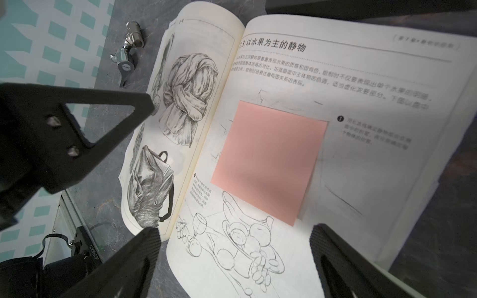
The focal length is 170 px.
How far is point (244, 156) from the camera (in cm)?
16.4
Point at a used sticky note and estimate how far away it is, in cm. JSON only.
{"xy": [268, 160], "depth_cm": 15.3}
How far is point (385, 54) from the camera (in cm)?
11.7
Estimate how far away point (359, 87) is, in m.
0.123
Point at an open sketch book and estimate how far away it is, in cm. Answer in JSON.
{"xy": [361, 77], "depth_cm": 12.2}
